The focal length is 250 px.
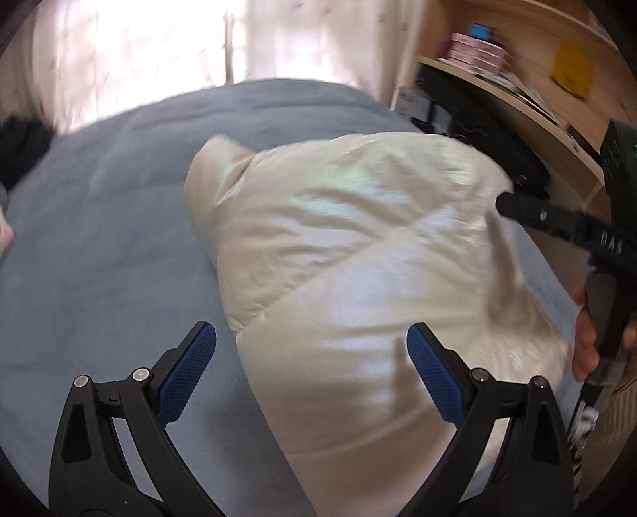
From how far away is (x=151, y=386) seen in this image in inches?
2.28

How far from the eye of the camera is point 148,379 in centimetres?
5.9

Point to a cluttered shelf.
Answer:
(530, 107)

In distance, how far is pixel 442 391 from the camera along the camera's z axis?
7.1cm
